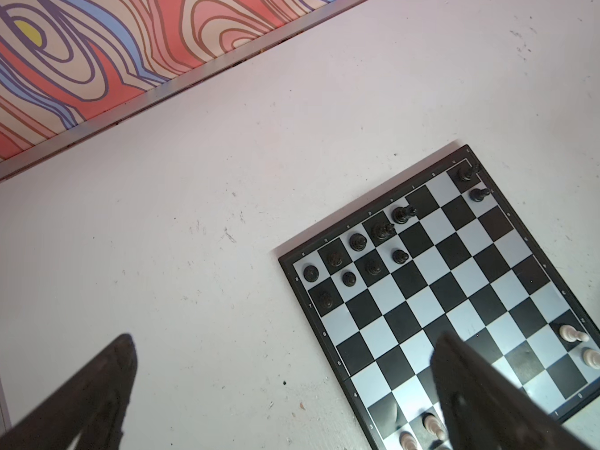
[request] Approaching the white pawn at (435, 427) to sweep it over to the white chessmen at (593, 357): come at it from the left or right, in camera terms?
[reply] Left
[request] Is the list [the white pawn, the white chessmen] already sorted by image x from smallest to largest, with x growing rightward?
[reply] Yes
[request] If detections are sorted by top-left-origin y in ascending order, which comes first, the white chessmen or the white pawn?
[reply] The white chessmen
